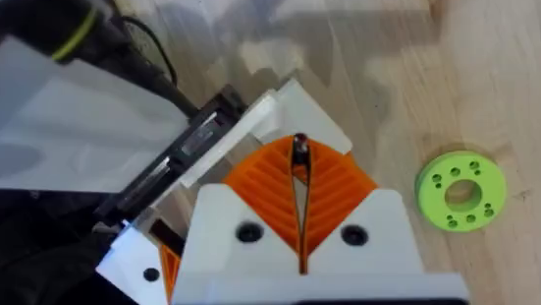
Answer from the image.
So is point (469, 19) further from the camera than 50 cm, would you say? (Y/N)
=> N
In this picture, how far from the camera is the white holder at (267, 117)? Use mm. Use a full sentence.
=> In camera coordinates, the white holder at (267, 117) has a depth of 201 mm.
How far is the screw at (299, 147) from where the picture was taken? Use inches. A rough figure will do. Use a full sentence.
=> The estimated depth of the screw at (299, 147) from the camera is 7 in.
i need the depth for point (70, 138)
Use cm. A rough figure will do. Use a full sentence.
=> In camera coordinates, point (70, 138) has a depth of 15 cm.
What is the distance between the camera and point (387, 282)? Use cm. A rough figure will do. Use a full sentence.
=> From the viewpoint of this photo, point (387, 282) is 11 cm away.
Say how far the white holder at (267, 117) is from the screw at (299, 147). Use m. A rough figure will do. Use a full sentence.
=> The white holder at (267, 117) and the screw at (299, 147) sit about 0.03 m from each other.
